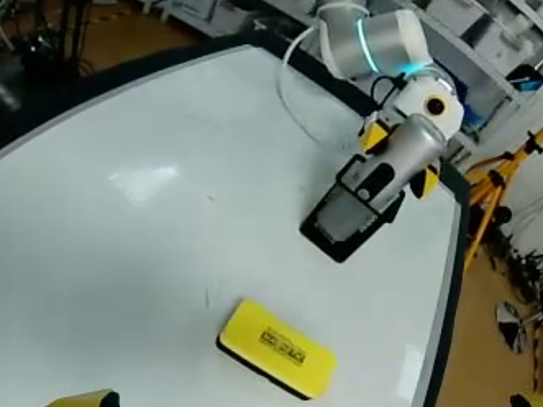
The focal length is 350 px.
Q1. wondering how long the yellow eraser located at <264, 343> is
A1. It comes to about 0.108m.

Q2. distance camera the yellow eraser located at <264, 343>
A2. It's roughly 0.302m from the lens.

